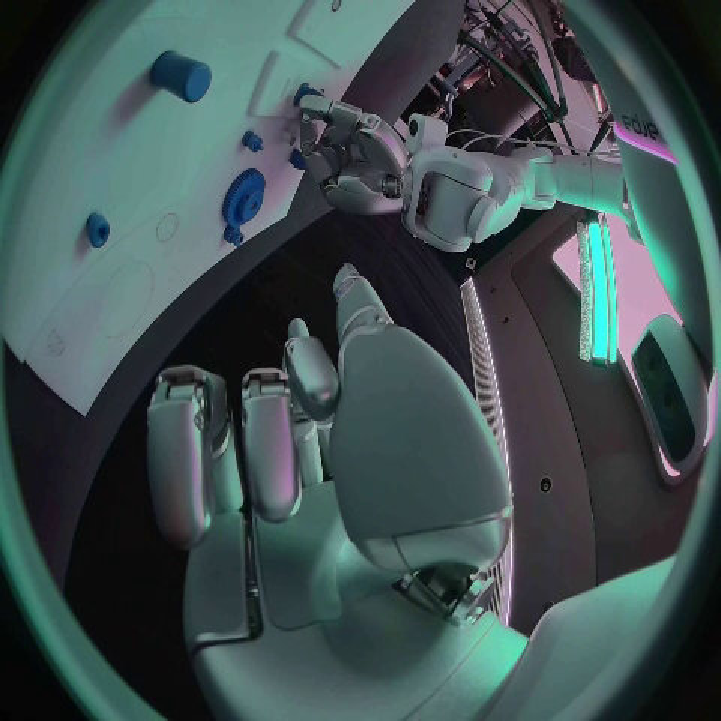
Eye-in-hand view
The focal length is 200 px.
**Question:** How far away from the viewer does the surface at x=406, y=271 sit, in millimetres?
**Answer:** Depth: 1633 mm.

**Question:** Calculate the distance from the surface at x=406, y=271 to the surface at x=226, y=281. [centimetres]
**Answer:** Best guess: 157.0 cm.

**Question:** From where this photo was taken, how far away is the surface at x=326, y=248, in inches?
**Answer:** The camera is 39.5 in from the surface at x=326, y=248.

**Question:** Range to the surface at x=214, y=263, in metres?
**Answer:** Looks like 0.223 m.

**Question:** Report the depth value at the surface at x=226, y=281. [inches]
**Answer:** It's 11.8 in away.

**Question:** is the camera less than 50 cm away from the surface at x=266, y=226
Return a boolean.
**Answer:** True

